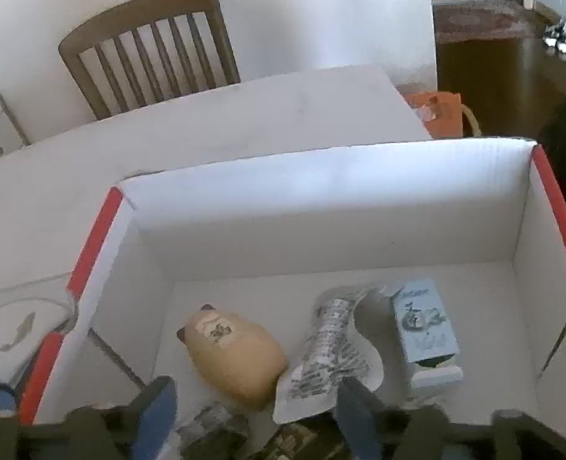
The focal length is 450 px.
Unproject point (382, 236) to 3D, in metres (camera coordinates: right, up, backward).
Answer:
(0.069, -0.004, -0.316)

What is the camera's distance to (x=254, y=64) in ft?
4.106

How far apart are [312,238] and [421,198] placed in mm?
82

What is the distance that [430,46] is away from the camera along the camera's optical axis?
4.041 ft

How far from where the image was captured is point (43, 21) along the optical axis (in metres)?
1.073

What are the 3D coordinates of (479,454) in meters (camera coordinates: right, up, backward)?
(0.038, -0.041, -0.075)

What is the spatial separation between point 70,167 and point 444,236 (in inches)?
18.78

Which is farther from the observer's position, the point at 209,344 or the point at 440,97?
the point at 440,97

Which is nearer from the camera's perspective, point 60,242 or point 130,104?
point 60,242

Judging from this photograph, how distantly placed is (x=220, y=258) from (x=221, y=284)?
0.082ft

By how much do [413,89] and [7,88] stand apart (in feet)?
4.084

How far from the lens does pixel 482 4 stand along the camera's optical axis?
98.19 inches

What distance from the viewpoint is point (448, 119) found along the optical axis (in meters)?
1.183

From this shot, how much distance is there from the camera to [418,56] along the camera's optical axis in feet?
4.122

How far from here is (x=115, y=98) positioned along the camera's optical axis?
1238 mm

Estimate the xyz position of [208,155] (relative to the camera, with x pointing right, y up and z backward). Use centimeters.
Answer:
(-8.1, 8.3, -49.8)

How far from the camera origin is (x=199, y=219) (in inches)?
12.60

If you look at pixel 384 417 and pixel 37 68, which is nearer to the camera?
pixel 384 417

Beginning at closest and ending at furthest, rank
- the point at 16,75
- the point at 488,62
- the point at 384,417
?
the point at 384,417
the point at 16,75
the point at 488,62

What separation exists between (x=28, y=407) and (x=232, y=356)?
0.120 meters

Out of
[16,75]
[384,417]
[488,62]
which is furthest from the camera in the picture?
[488,62]

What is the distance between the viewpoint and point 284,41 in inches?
47.53

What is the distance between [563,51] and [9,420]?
262.6cm
